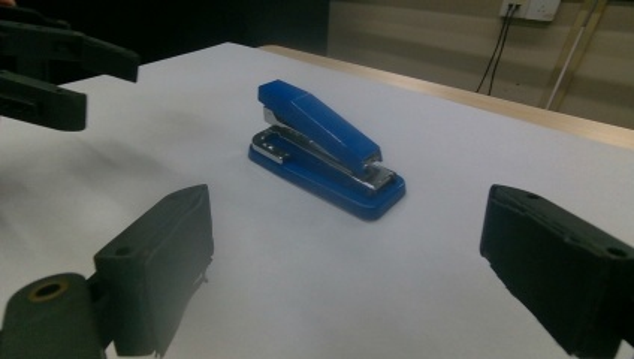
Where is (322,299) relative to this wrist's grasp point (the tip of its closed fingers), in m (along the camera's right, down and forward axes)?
(-0.006, 0.057, 0.058)

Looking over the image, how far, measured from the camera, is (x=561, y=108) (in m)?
1.222

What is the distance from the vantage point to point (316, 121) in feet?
0.762

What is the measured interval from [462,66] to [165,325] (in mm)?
1501

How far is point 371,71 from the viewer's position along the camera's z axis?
0.526m

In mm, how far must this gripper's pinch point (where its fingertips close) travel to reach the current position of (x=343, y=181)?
119

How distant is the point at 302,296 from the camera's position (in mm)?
172

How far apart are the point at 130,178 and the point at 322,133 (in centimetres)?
16.0

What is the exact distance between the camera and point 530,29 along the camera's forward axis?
1165 mm

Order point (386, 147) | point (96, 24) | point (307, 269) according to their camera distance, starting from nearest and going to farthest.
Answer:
point (307, 269) → point (386, 147) → point (96, 24)

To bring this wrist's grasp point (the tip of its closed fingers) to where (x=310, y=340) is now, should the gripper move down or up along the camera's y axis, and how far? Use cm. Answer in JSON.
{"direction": "down", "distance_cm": 7.0}

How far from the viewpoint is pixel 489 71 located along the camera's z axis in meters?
1.284

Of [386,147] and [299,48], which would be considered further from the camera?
[299,48]

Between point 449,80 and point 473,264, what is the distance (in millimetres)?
1380

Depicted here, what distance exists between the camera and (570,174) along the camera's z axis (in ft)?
0.838

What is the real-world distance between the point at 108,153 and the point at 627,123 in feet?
5.030

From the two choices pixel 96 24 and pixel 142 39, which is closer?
pixel 96 24

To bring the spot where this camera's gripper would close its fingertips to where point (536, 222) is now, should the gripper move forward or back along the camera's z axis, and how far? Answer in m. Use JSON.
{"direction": "back", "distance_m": 0.040}

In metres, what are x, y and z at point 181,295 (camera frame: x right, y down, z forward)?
(-0.031, 0.027, 0.075)

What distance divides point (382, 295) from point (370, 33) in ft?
5.038

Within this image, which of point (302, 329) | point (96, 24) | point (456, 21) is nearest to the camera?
point (302, 329)

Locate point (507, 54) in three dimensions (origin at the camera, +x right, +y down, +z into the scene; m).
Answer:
(0.732, -0.476, 1.236)

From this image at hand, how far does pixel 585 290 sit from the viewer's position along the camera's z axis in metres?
0.063

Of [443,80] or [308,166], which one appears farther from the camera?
[443,80]

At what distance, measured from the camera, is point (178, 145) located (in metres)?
0.302

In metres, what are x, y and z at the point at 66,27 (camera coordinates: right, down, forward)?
(-0.191, -0.115, 0.246)

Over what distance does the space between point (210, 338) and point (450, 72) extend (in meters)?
1.468
